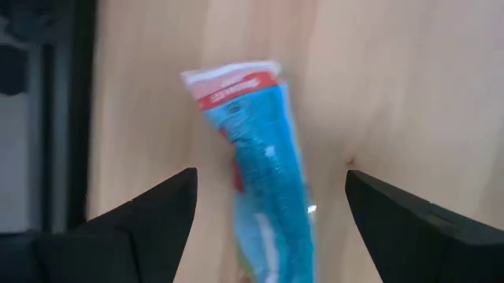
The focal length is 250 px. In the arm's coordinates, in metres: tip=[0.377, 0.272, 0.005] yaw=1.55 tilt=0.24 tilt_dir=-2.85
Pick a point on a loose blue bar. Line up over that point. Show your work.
Loose blue bar: pixel (264, 157)
Spot straight below the gripper: (276, 181)
Offset right in the image ~ -0.004 m
Offset up in the image ~ 0.015 m
Image right, in the arm's axes = (cos(yaw), sin(yaw)) = (cos(1.55), sin(1.55)) = (0.021, 1.000)
Image up, in the arm's axes = (-sin(yaw), cos(yaw)) = (-1.000, 0.021)
Move = offset right * image right + offset up * image up = -0.004 * (0.021, 1.000) + 0.015 * (-1.000, 0.021) = (-0.015, -0.004) m
Target = tip + move = (0.377, 0.272) + (-0.015, -0.004) = (0.362, 0.268) m
Distance to move = sqrt((-0.015)**2 + (-0.004)**2) = 0.016 m
Already lined up (within 0.02 m)? 0.016 < 0.02, so yes
